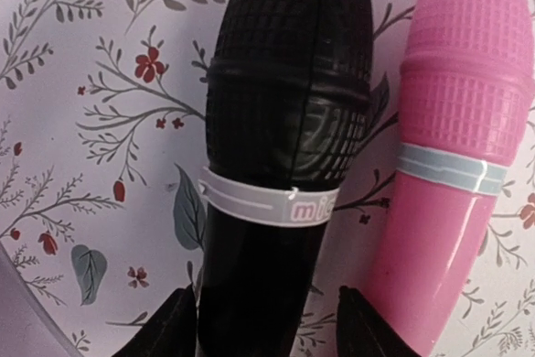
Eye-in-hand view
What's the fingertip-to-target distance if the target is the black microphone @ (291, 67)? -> Approx. 7.4 centimeters
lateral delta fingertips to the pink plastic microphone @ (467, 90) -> 5.1 centimeters to the right
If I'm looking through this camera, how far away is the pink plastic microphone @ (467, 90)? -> Approx. 6.7 centimeters
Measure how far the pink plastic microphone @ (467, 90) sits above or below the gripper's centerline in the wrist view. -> 7.1 centimeters up
